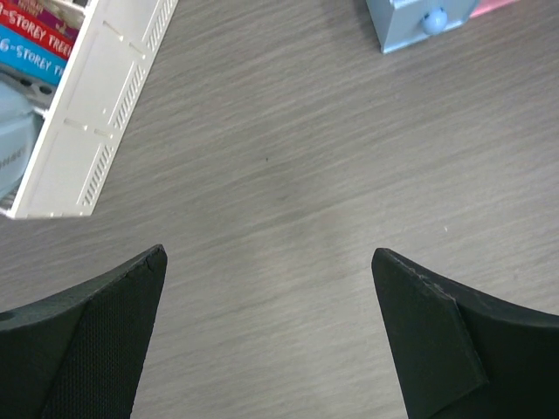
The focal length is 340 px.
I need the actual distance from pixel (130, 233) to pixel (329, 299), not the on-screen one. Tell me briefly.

Going straight from pixel (130, 233) to pixel (329, 299) covers 8.0 inches.

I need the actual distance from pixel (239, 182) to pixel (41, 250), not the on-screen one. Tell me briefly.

Going straight from pixel (239, 182) to pixel (41, 250) covers 8.6 inches.

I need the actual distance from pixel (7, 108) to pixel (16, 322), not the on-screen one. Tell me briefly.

Going straight from pixel (7, 108) to pixel (16, 322) covers 8.7 inches.

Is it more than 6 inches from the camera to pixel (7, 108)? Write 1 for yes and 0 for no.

1

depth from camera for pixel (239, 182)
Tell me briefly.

From the lens, pixel (239, 182) is about 12.7 inches away.

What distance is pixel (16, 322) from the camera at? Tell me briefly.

Pixel (16, 322) has a depth from the camera of 2.8 inches.

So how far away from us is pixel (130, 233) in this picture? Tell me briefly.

From where the picture was taken, pixel (130, 233) is about 13.2 inches away.

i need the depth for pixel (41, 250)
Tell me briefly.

Seen from the camera, pixel (41, 250) lies at a depth of 13.7 inches.

